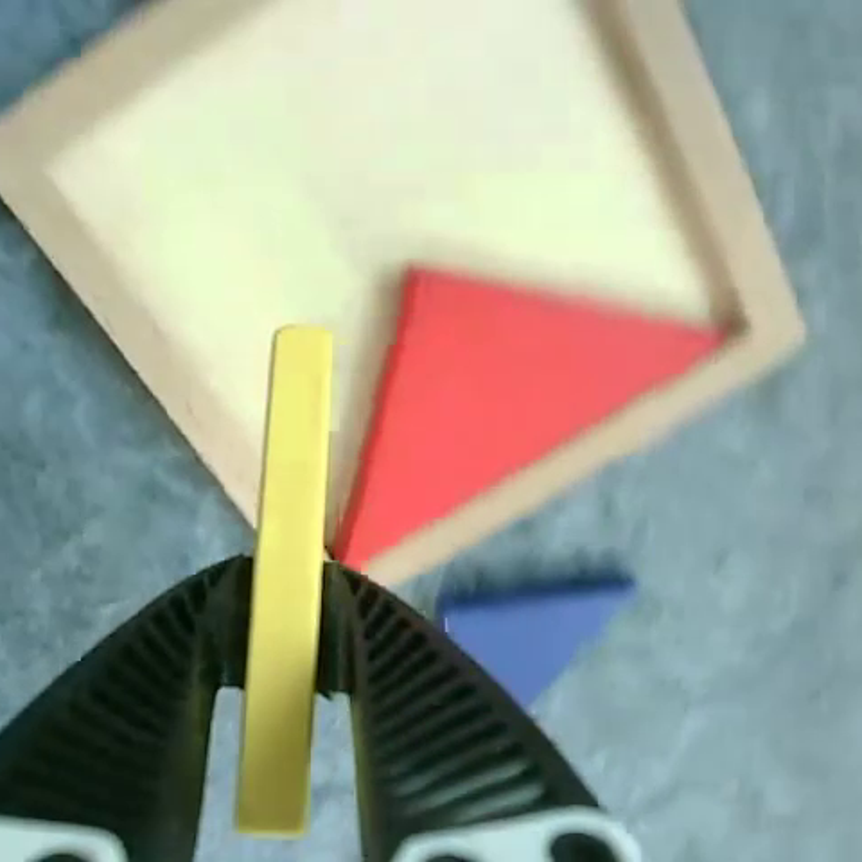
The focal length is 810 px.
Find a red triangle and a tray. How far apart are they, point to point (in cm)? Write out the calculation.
Red triangle: at (507, 388), depth ≈ 17.0 cm
Tray: at (148, 342), depth ≈ 16.4 cm
Offset in the image plane ≈ 7.5 cm
Depth offset = 17.0 - 16.4 = 0.6 cm
Total distance = √(offset in the image plane² + depth offset²) = √(7.5² + 0.6²) = 7.5 cm
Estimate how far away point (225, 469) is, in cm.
17.2
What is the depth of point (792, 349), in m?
0.182
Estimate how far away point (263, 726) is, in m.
0.105
